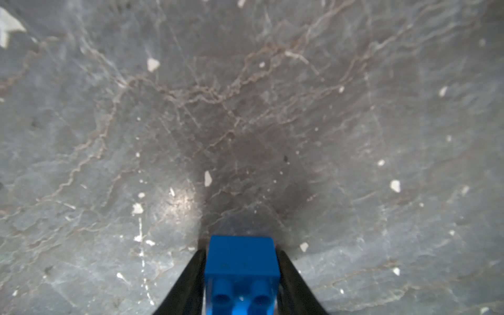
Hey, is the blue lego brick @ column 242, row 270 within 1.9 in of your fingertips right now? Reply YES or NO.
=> YES
